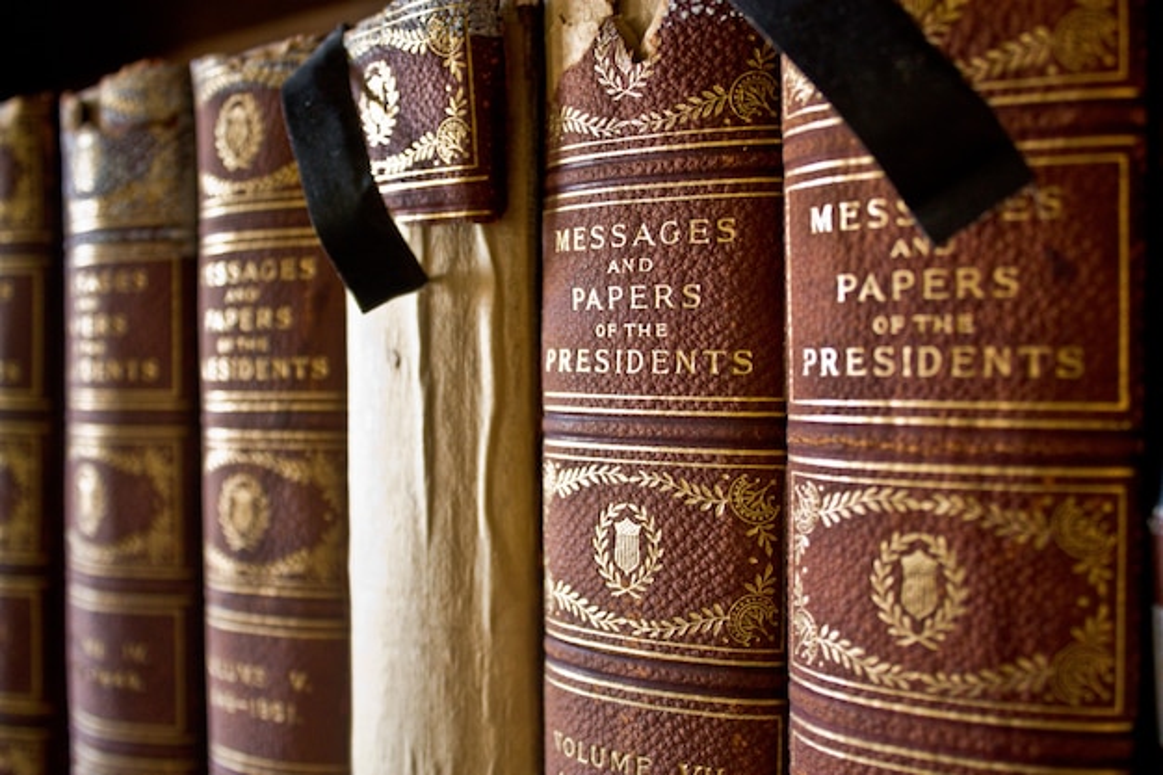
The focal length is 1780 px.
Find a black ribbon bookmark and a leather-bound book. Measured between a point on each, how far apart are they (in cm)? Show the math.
Black ribbon bookmark: pixel (342, 179), depth ≈ 39.7 cm
Leather-bound book: pixel (132, 424), depth ≈ 46.7 cm
Difference in the image plane ≈ 8.6 cm
Depth difference = 46.7 − 39.7 = 7.0 cm
Distance = √(difference in the image plane² + depth difference²) = √(8.6² + 7.0²) = 11.1 cm
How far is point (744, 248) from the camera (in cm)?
35.8
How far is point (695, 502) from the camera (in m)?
0.36
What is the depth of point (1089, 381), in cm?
31.6
